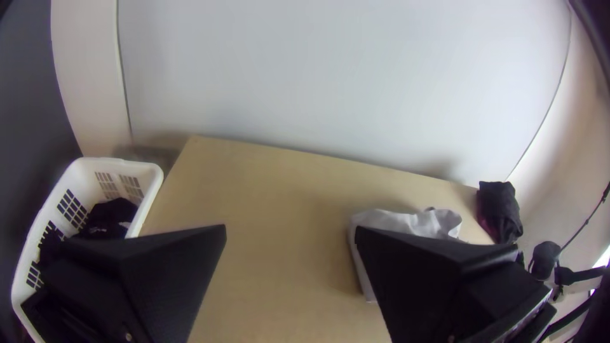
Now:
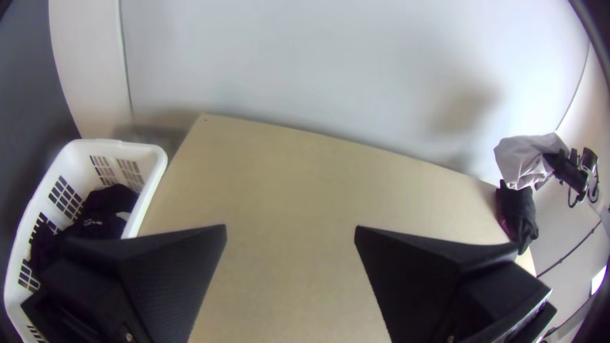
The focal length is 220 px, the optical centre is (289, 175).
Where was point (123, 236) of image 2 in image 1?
[125, 238]
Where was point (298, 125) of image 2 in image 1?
[281, 143]
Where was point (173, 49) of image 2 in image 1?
[167, 76]
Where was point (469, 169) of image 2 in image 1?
[450, 175]
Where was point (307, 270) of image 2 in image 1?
[281, 268]
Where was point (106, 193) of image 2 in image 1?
[109, 205]
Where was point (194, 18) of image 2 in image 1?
[184, 49]
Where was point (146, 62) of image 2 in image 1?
[144, 88]
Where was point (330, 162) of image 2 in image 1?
[307, 175]
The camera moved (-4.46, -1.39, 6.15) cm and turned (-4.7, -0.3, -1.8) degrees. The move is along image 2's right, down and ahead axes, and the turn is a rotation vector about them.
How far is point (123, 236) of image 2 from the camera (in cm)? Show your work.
Match in image 1: (125, 238)
Lens distortion: too large to triangulate
Estimated depth ≈ 27.1 cm
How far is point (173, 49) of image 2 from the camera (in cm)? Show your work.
Match in image 1: (167, 76)
Lens distortion: too large to triangulate
Estimated depth ≈ 48.7 cm
